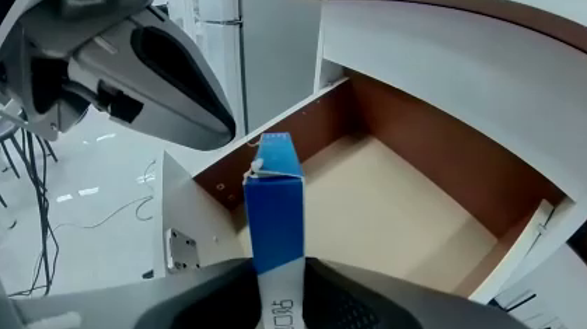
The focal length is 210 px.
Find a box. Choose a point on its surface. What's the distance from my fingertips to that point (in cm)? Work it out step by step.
Where the fingertips would meet: pixel (271, 256), depth ≈ 10.7 cm
Box: pixel (275, 181), depth ≈ 8.4 cm
Forward = object depth - fingertip depth = 8.4 - 10.7 = -2.3 cm
Right of the fingertips ≈ 0.3 cm
Down from the fingertips ≈ -4.3 cm
Straight-line distance = √(forward² + right² + down²) = √((-2.3)² + 0.3² + (-4.3)²) = 4.9 cm
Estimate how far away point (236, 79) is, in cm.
62.4
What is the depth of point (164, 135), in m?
0.117
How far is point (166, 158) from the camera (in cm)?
24.9
